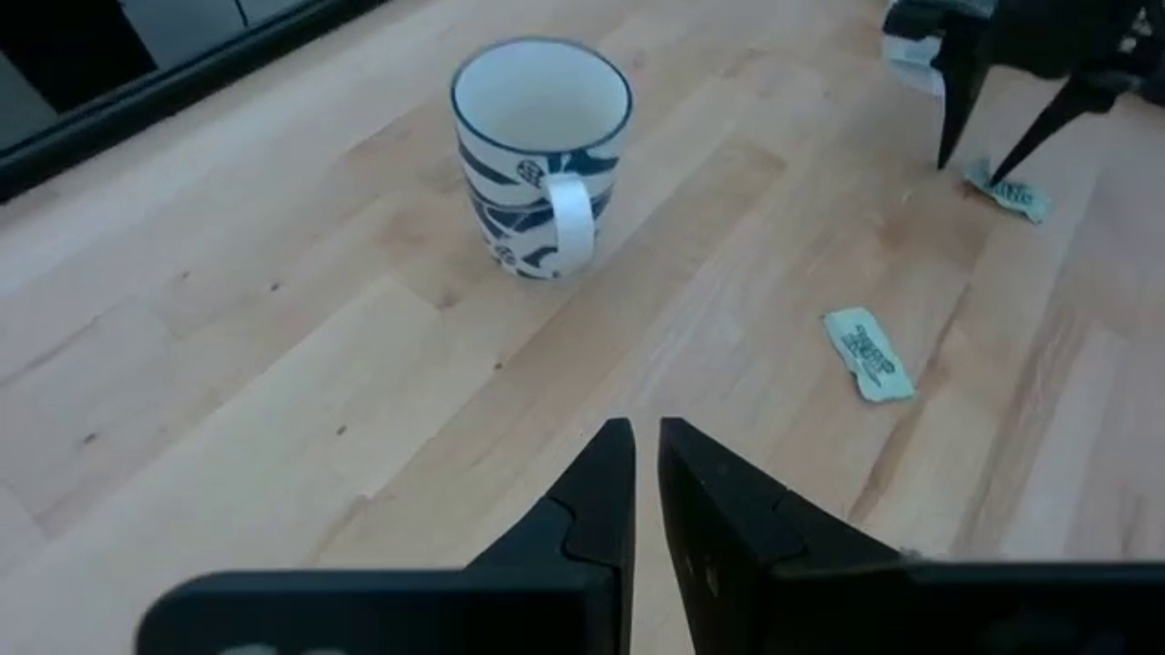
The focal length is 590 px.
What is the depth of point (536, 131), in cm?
31.7
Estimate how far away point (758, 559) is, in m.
0.060
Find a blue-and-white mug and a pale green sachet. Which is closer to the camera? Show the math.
Blue-and-white mug: at (539, 93), depth ≈ 30.9 cm
Pale green sachet: at (860, 339), depth ≈ 35.1 cm
Depths: 30.9 < 35.1
Closer: blue-and-white mug
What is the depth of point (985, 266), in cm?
39.0
